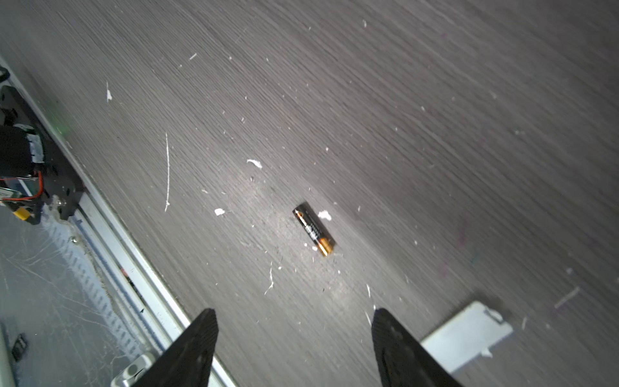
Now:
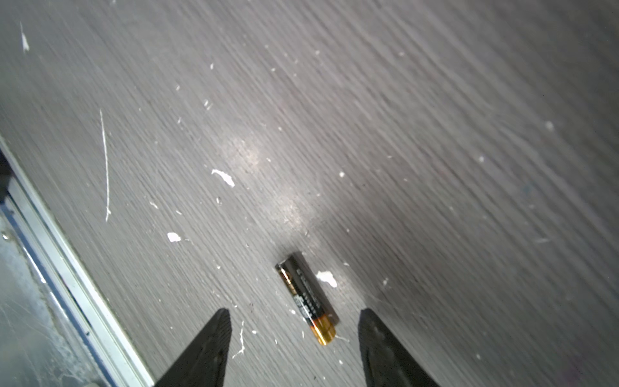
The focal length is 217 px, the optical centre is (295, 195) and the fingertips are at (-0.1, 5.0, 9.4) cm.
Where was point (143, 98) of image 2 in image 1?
[199, 121]
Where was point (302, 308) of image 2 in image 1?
[310, 233]
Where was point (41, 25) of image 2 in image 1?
[124, 83]
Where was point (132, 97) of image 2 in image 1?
[190, 122]
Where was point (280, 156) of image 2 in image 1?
[290, 144]
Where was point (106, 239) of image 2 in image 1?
[164, 225]
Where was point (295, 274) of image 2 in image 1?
[304, 213]
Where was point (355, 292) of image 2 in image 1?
[342, 220]
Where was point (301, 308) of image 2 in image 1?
[310, 234]
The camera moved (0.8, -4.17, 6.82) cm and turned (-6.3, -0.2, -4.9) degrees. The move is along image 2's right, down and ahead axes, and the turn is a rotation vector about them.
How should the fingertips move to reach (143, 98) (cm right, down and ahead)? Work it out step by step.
Same point in image 1: (199, 121)
Lens distortion: small
With the camera's turn undone = (199, 121) rotated by (6.3, 0.2, 4.9) degrees = (203, 85)
Disparity in x = 203 − 143 = 60 px
Pixels from centre = 203 − 295 = -92 px
Depth = (focal length × move right − pixels from centre × move ahead) ÷ disparity = (217 × 0.8 − (-92) × 6.82) ÷ 60 = (173.6 − (-627.44)) ÷ 60 = 801.04 ÷ 60 = 13.4 cm
Right of the camera ≈ -9.4 cm
Down from the camera ≈ -5.6 cm
Offset = (right, down, depth) − fingertips = (-9.4, -5.6, 13.4) − (-0.1, 5.0, 9.4) = (-9.3, -10.6, 4.0) cm
Between the fingers? no
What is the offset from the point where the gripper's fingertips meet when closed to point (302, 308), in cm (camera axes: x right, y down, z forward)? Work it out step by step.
Same point in image 1: (310, 233)
Lens distortion: small
With the camera's turn undone = (310, 233) rotated by (6.3, 0.2, 4.9) degrees = (308, 210)
Disparity in y = 210 − 308 = -98 px
Pixels from centre = 210 − 195 = 15 px
Depth = (focal length × move down − pixels from centre × move ahead) ÷ disparity = (217 × (-4.17) − 15 × 6.82) ÷ (-98) = (-904.89 − 102.3) ÷ (-98) = -1007.19 ÷ (-98) = 10.3 cm
Right of the camera ≈ 0.3 cm
Down from the camera ≈ 5.0 cm
Offset = (right, down, depth) − fingertips = (0.3, 5.0, 10.3) − (-0.1, 5.0, 9.4) = (0.4, 0.0, 0.9) cm
Between the fingers? maybe
